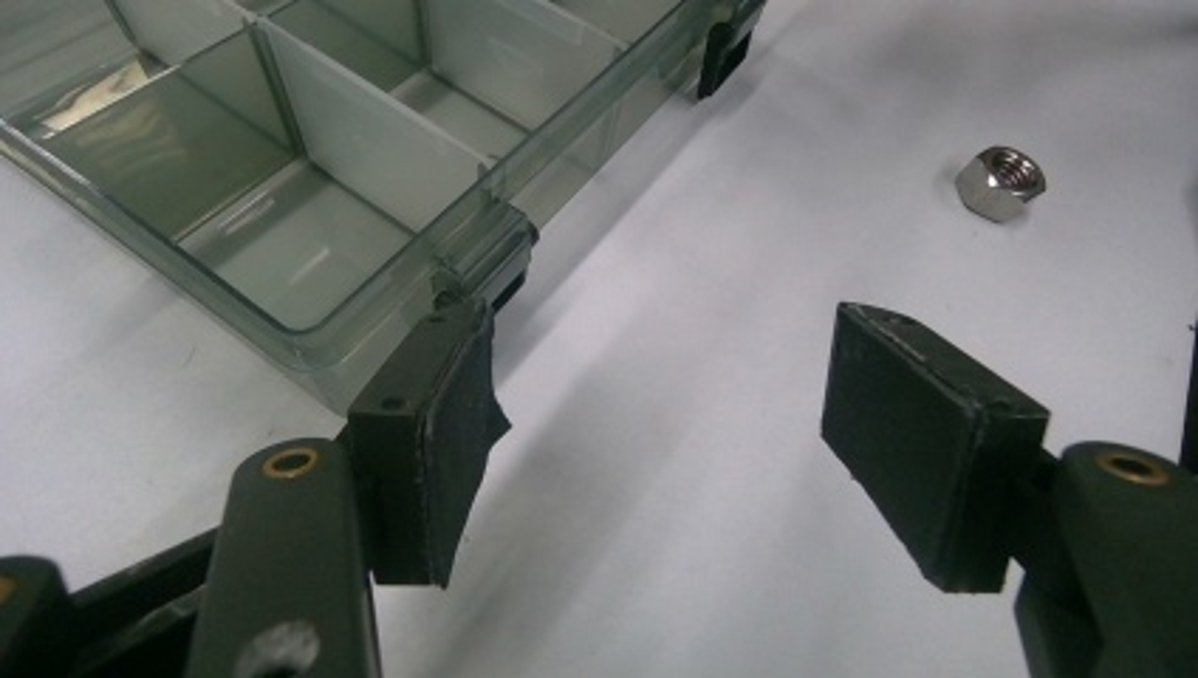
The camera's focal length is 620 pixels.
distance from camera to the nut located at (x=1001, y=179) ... 18.6 cm
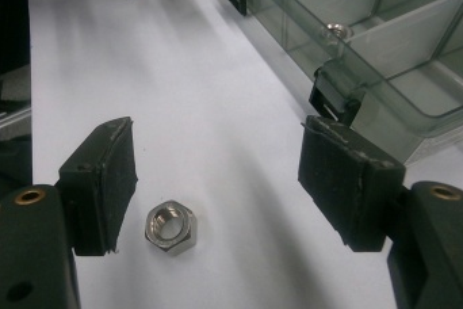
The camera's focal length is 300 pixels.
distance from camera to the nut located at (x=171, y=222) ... 13.9 cm
